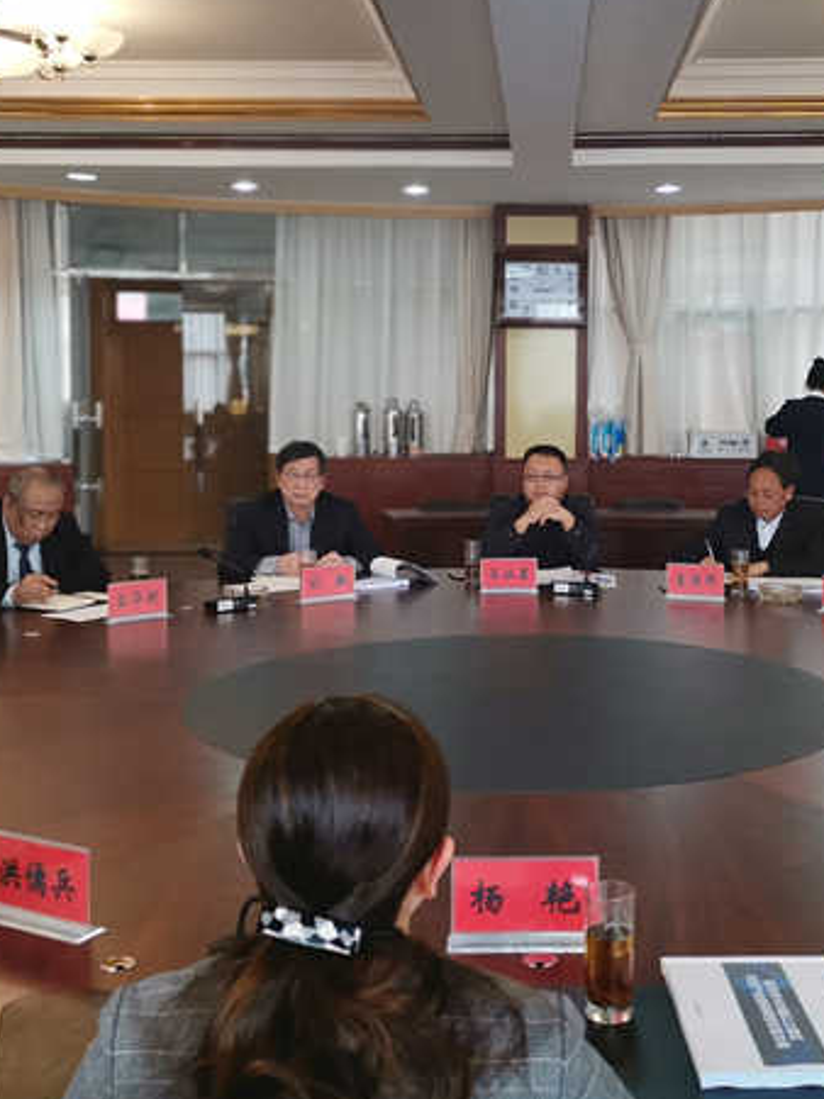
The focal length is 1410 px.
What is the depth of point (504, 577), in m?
5.07
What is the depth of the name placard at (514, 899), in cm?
193.3
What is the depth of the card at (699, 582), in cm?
496.1
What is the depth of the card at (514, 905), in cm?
193.3
